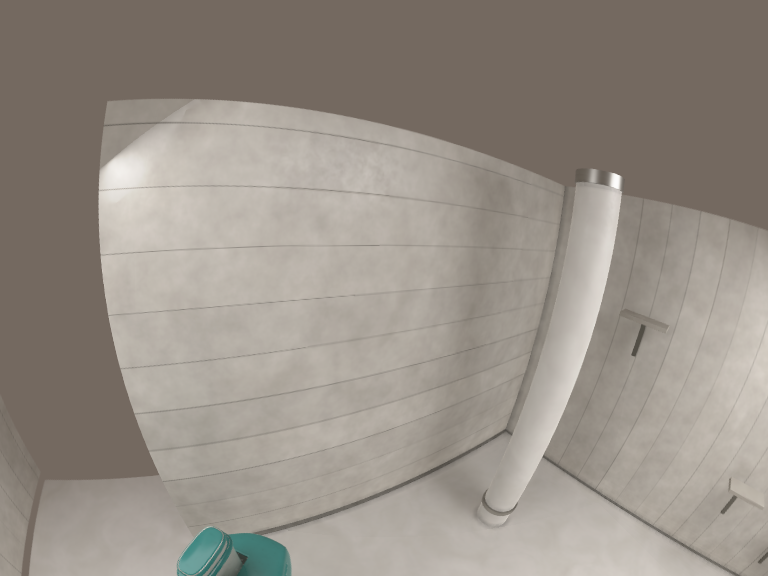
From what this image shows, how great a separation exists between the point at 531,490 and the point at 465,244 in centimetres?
228.2

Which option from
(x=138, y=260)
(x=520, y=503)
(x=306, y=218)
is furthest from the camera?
(x=520, y=503)

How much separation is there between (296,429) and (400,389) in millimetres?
704

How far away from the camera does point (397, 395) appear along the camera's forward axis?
1961 millimetres

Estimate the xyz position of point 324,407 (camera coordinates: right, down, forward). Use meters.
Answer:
(-0.333, 0.669, 1.672)

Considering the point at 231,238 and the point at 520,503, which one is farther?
the point at 520,503

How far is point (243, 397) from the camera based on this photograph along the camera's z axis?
1.39m

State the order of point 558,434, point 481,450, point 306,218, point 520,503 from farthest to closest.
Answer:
1. point 481,450
2. point 558,434
3. point 520,503
4. point 306,218

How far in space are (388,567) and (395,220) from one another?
7.311 ft

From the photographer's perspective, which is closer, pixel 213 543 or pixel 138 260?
pixel 213 543

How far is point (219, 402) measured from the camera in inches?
52.08

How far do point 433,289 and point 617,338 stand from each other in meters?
1.69

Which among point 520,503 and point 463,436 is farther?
point 463,436

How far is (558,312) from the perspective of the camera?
4.982 ft

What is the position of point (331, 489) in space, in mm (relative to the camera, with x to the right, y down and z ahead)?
(-372, 1427, 1917)

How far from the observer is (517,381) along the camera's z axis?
287.6cm

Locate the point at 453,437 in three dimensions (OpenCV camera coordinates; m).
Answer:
(0.610, 1.313, 2.533)

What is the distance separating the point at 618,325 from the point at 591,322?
1064 mm

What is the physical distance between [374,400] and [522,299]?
1.47m

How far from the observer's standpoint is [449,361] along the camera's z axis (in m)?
2.15

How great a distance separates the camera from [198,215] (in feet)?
3.52

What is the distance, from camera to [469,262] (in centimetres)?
196.2

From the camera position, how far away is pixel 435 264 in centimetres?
180.6
